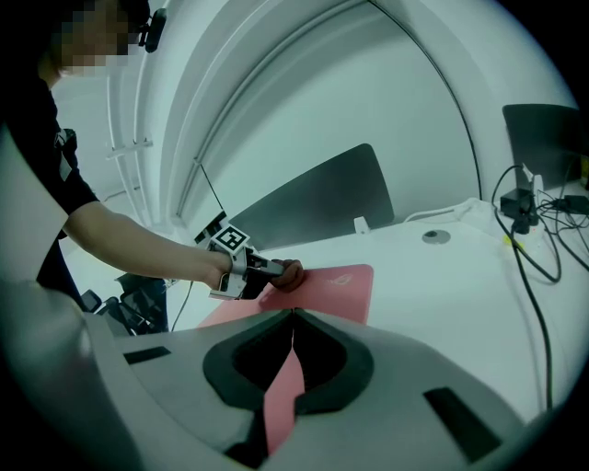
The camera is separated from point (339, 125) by 19.9 in.
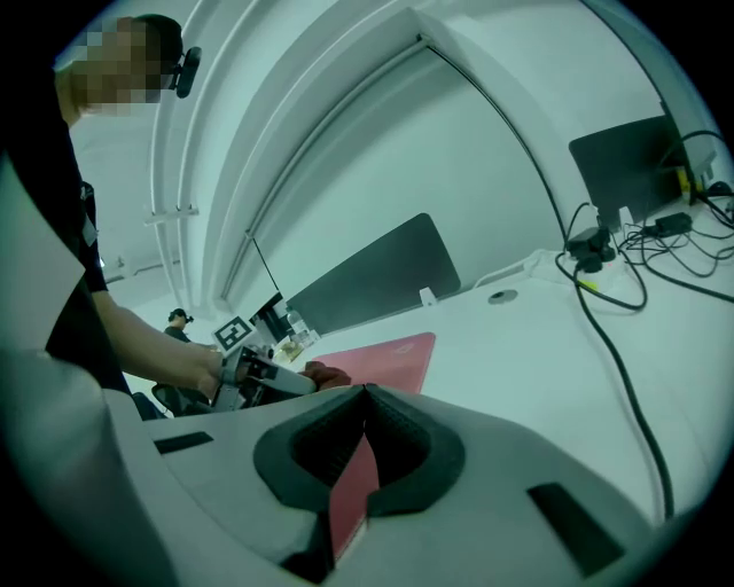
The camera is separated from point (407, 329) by 17.2 in.
